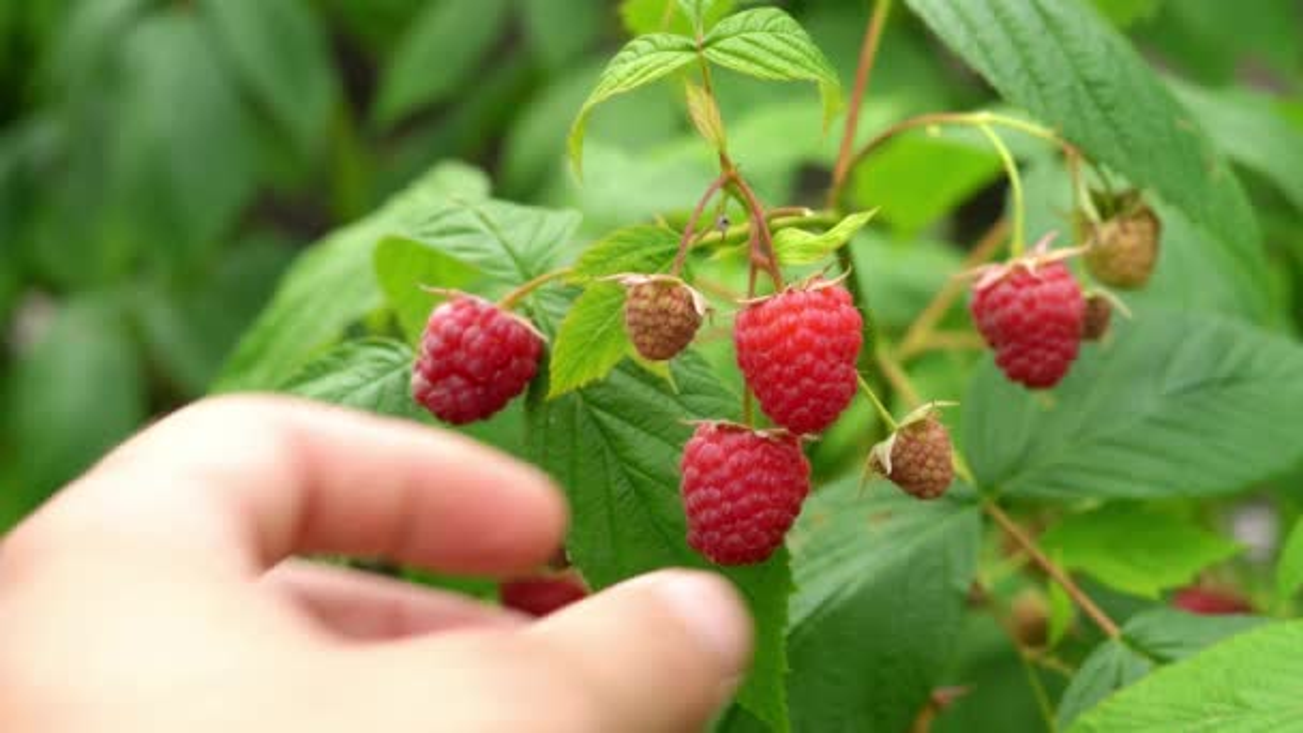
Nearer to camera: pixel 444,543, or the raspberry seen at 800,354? pixel 444,543
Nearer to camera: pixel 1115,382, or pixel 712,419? pixel 712,419
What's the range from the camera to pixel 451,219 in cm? 41.4
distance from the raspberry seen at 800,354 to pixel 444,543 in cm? 6.9
